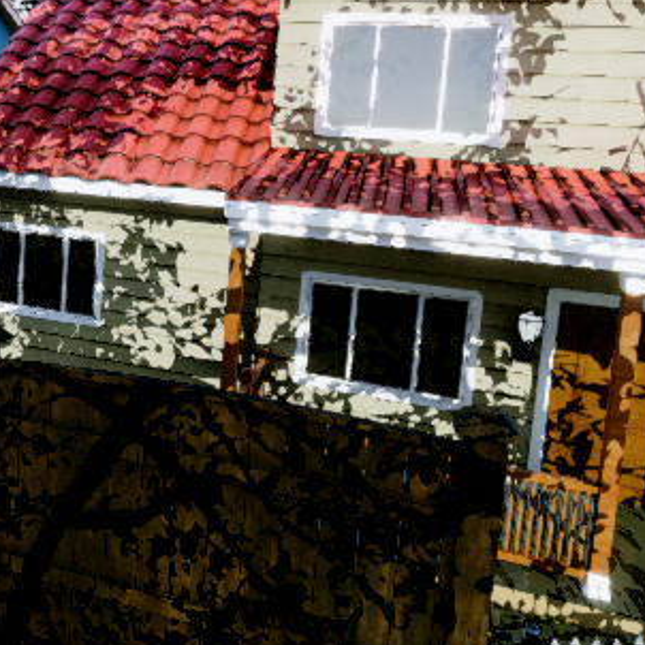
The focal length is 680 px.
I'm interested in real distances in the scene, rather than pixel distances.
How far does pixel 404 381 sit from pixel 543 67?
12.4 feet

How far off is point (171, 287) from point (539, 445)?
485 cm

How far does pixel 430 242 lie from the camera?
6.06 metres

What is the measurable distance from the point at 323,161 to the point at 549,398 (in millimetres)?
3571

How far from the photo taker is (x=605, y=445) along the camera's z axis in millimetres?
6483

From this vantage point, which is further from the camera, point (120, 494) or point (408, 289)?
point (408, 289)

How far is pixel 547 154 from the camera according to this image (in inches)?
300

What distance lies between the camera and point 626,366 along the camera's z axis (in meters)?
6.27

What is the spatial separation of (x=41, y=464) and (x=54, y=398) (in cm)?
51

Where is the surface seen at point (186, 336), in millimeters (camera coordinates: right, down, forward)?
(-1939, 162, 9631)

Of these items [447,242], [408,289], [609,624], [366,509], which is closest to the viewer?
[366,509]

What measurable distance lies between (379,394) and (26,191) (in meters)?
5.71

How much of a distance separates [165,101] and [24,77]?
2506mm

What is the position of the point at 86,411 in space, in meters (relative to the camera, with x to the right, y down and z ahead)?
(-1.64, 0.60, 4.68)

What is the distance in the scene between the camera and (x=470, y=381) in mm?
8353

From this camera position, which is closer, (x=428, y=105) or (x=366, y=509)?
(x=366, y=509)

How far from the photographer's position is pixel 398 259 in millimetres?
8103

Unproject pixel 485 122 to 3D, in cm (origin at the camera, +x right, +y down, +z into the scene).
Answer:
(175, -223, 766)

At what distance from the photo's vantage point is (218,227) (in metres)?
9.18

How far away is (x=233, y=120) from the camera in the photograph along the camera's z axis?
9097 millimetres

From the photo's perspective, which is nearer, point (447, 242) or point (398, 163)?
point (447, 242)

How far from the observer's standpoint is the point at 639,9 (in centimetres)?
717

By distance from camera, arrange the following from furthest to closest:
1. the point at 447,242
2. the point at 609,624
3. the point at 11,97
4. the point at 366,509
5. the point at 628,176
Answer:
the point at 11,97 → the point at 628,176 → the point at 609,624 → the point at 447,242 → the point at 366,509
